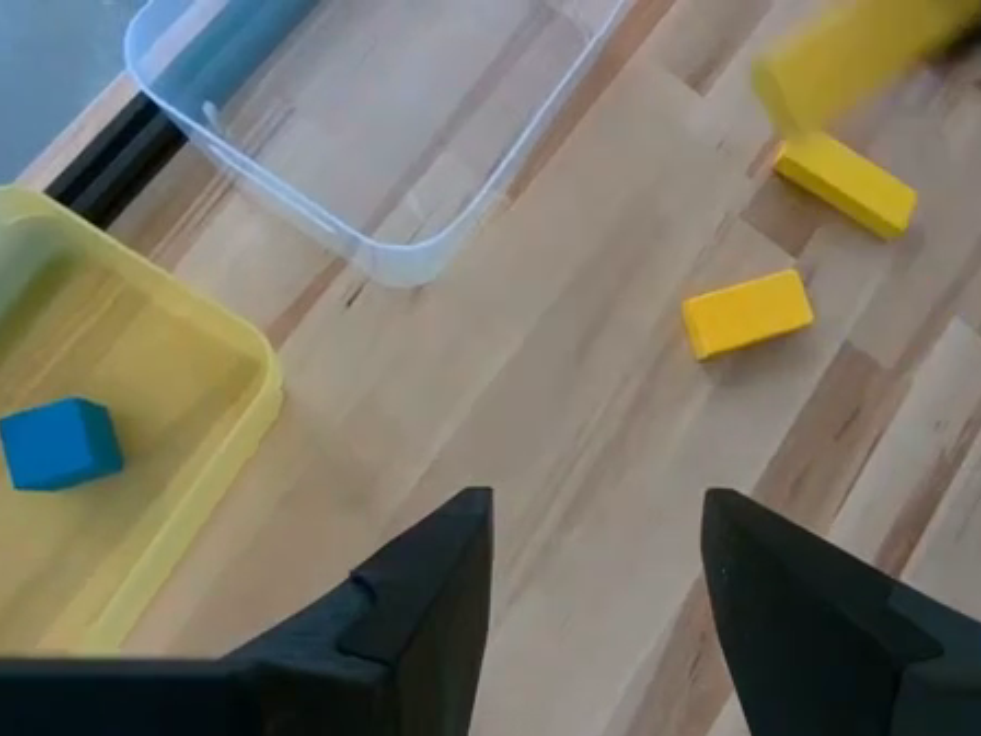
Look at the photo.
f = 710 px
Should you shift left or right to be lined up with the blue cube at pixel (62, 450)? left
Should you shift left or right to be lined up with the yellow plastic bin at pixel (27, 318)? left
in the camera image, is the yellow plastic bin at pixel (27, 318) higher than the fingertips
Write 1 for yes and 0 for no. 1
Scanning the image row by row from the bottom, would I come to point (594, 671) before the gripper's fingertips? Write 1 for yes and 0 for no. 1
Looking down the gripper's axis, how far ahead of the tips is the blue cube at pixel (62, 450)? 15.4 cm
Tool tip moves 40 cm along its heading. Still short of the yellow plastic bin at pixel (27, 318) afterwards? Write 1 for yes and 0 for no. 0
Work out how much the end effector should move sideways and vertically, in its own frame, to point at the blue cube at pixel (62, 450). left: 19.9 cm; down: 5.6 cm
